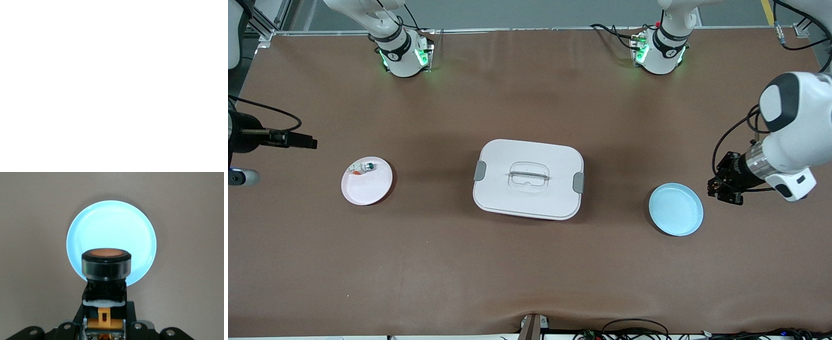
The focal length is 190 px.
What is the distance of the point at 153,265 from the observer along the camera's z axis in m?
0.41

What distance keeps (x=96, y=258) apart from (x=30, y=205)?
1.073 feet

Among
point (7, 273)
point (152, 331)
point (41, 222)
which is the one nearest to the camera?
point (152, 331)

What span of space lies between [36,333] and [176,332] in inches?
3.24

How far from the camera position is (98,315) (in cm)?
12.8

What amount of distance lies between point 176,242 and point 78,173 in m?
0.25

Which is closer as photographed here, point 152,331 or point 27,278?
point 152,331

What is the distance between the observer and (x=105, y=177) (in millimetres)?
372

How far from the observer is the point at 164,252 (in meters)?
0.41

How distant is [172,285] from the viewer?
1.398ft

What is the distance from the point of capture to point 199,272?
41.6cm

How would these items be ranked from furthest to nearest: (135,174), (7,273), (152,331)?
(7,273) → (135,174) → (152,331)

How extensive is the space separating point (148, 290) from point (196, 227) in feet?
0.57

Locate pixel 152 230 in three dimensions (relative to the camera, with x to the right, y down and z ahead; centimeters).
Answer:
(8.4, -5.2, 37.7)

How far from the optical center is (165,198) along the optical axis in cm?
37.9

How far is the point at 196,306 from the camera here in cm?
43.7

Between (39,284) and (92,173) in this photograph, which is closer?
(92,173)

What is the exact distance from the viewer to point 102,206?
1.239ft

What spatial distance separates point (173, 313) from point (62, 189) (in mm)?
372

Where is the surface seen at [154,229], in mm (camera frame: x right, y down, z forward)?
(91, -57, 395)

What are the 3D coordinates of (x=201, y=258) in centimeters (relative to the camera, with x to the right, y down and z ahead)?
(20.0, 0.4, 40.8)

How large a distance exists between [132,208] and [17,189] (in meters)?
0.24

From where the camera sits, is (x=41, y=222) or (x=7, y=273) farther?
(x=7, y=273)
